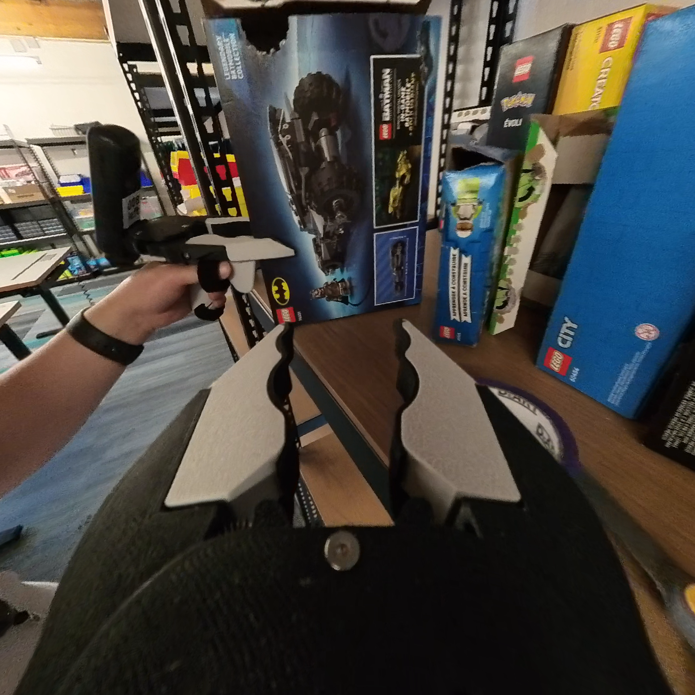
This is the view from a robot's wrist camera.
(1) I need to know which is nearer the camera, the point at (x=403, y=8) or the point at (x=48, y=30).
A) the point at (x=48, y=30) B) the point at (x=403, y=8)
Solution: B)
(2) how far away is the point at (x=74, y=136) from the camera in this shot
A) 236.1 cm B) 402.0 cm
Solution: B)
(3) From this vantage point, how far off is the point at (x=611, y=214)?
A) 18.3 cm B) 28.4 cm C) 11.8 cm
Solution: A)
(4) I'd like to know the distance between the point at (x=74, y=136) and the point at (x=226, y=71).
A) 379.9 cm B) 593.3 cm C) 243.3 cm D) 926.6 cm
Solution: B)
